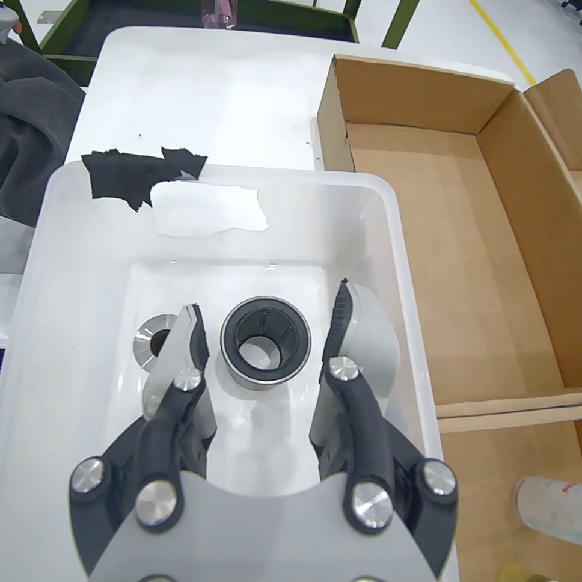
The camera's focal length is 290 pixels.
Would cropping away the left half of the photo leave the part of the cardboard boxes at x=503, y=253 in it?
yes

Which way, right or left, should the robot turn its wrist to bring the cardboard boxes at x=503, y=253 to the middle of the picture?
right

